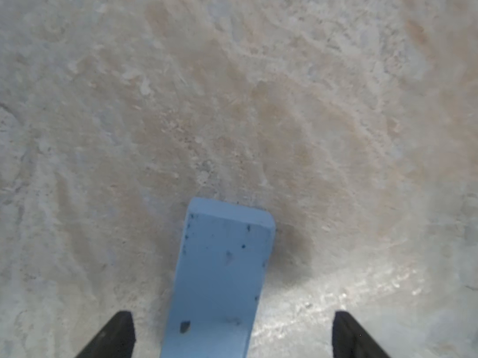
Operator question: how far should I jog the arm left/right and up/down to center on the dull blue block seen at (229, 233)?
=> left 1mm; up 27mm
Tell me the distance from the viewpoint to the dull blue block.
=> about 91mm
